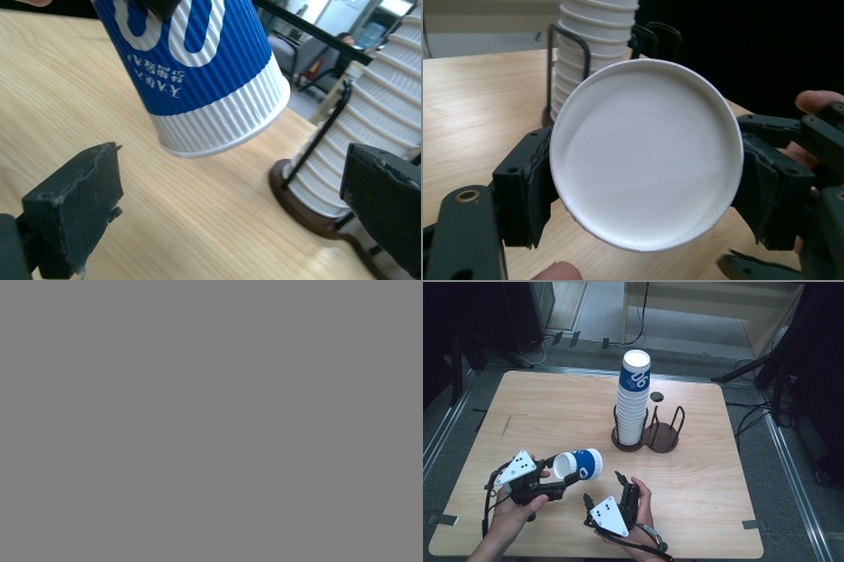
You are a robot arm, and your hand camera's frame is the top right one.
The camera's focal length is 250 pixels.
Q: Check whether the width of the paper cup near (647,154) is under 4 in. (yes/no)
A: yes
Q: camera to the paper cup near (647,154) distance pls
Roughly is fine.
A: 4 in
